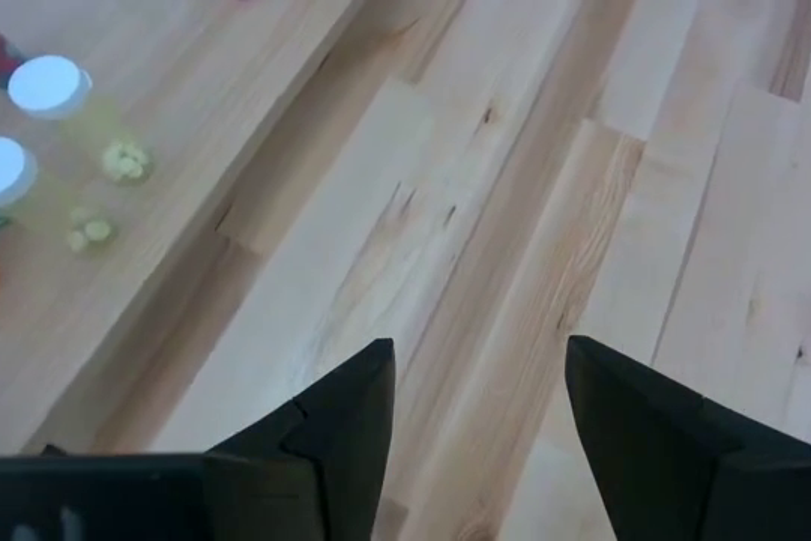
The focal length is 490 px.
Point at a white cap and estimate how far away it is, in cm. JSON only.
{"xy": [48, 84], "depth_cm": 19.0}
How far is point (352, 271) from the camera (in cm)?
28.1
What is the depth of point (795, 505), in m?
0.047
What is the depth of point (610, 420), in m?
0.084
